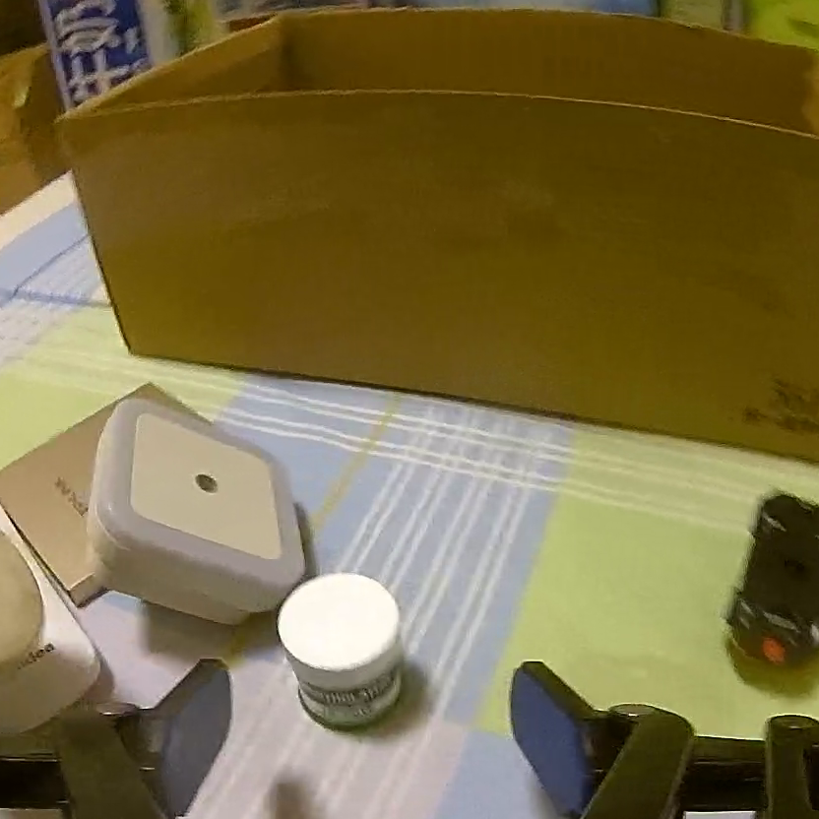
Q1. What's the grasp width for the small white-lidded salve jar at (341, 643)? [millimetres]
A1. 28 millimetres or so.

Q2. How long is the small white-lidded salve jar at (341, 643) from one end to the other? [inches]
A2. around 1.7 inches

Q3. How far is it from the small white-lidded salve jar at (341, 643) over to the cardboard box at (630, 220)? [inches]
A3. Somewhere around 6.3 inches.

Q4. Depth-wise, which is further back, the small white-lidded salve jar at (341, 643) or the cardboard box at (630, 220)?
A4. The cardboard box sits farther back.

